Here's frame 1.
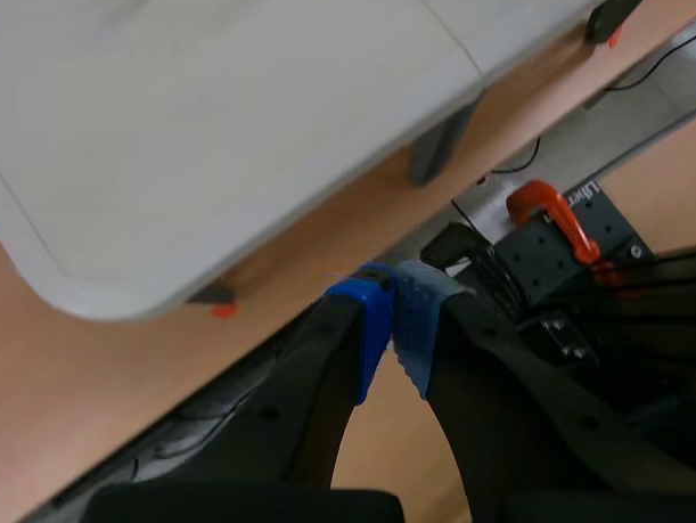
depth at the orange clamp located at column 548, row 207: 17 inches
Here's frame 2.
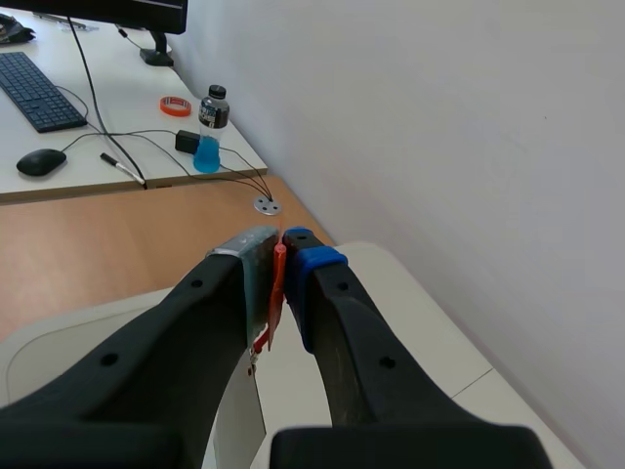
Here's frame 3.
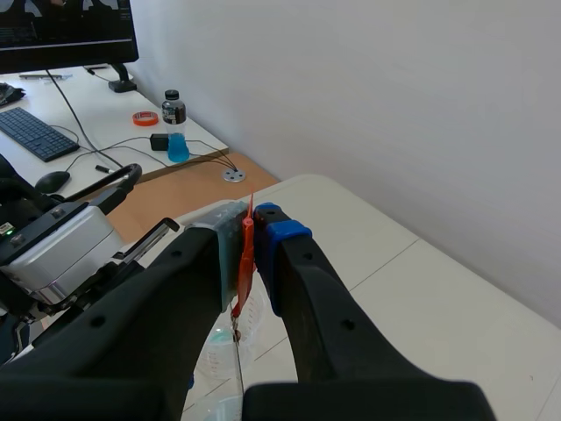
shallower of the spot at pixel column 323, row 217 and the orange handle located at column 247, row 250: the orange handle located at column 247, row 250
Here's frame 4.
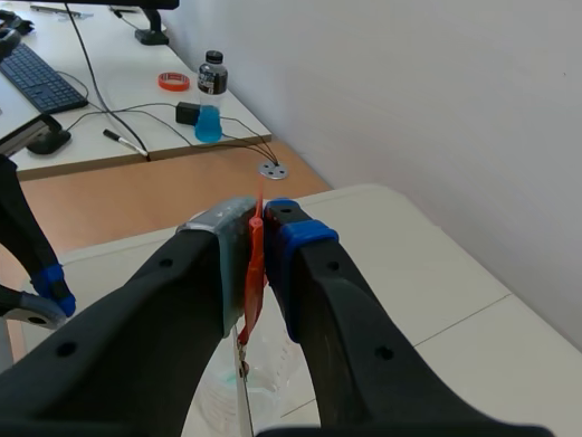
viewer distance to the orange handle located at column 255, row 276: 5 inches
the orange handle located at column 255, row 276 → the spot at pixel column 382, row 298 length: 17 inches
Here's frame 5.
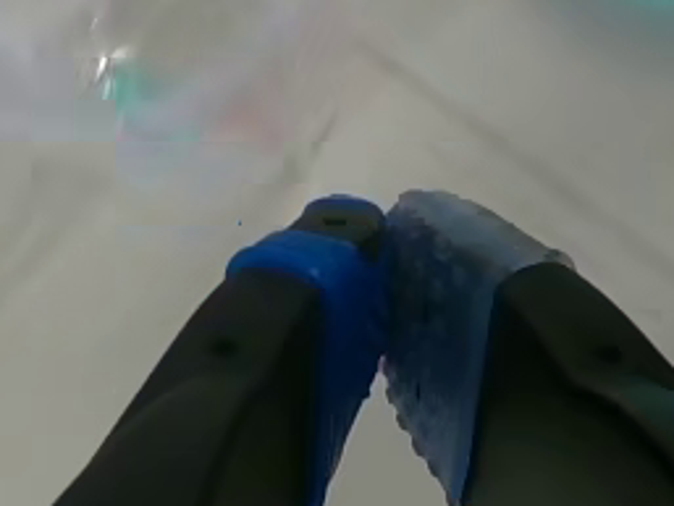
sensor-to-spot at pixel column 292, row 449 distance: 4 inches
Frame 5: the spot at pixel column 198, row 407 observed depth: 3 inches
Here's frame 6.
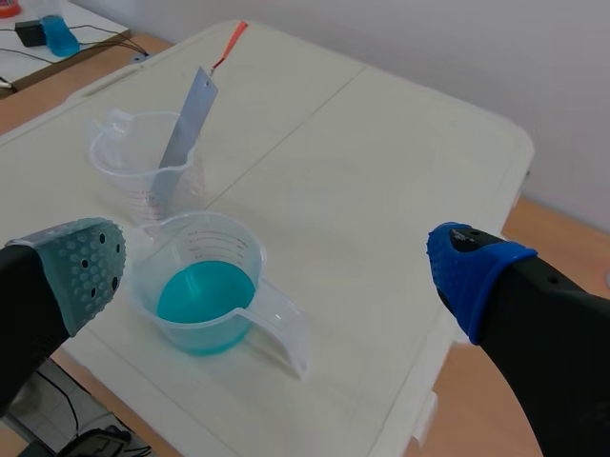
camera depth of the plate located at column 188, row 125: 13 inches
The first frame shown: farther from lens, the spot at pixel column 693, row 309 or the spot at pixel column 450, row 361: the spot at pixel column 693, row 309
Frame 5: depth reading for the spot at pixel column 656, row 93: 10 inches
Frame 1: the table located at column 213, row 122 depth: 10 inches
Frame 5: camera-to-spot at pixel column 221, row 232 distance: 10 inches
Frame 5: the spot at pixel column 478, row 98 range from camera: 10 inches
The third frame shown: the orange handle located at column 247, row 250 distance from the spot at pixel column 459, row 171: 25 inches
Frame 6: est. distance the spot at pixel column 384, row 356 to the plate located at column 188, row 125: 11 inches
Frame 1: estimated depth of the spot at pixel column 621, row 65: 19 inches
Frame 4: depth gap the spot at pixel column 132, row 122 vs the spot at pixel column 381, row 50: 11 inches
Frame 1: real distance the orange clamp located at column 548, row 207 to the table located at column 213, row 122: 13 inches
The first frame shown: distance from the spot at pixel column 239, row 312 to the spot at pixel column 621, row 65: 19 inches
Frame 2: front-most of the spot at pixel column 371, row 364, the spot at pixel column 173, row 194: the spot at pixel column 371, row 364
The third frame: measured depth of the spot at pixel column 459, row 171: 26 inches
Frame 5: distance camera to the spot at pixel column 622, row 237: 10 inches
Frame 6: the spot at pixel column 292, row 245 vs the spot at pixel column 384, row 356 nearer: the spot at pixel column 384, row 356
